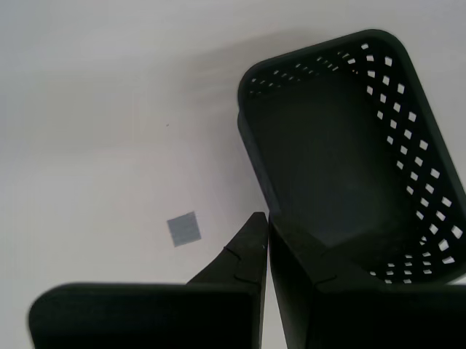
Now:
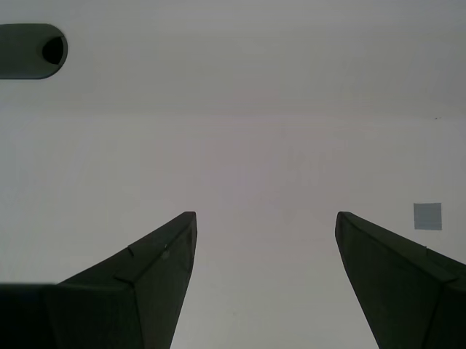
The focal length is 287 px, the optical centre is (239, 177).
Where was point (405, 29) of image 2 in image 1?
[87, 34]
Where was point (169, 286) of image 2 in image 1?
on the gripper
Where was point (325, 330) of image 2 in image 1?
out of view
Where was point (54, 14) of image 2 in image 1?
out of view
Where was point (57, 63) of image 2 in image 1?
out of view
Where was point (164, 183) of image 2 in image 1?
out of view
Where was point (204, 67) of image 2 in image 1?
out of view
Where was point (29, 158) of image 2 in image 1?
out of view
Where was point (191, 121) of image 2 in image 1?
out of view
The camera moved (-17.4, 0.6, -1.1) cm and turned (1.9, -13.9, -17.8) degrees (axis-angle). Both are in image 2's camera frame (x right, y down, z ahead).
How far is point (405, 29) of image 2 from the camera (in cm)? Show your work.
Match in image 1: (87, 34)
Lens distortion: small
Corrected for the turn = (87, 34) rotated by (-1.9, 13.9, 17.8) degrees = (211, 30)
Disparity in x = 211 - 405 = -194 px
Pixels from centre = 211 - 239 = -28 px
Depth = (focal length * move right - pixels from centre * move ahead) / disparity = (287 * (-17.4) - (-28) * (-1.1)) / (-194) = (-4993.8 - 30.8) / (-194) = -5024.6 / (-194) = 25.9 cm
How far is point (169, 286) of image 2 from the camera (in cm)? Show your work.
Match in image 1: it moves with the camera, so can't triangulate
Depth ~ 7.6 cm
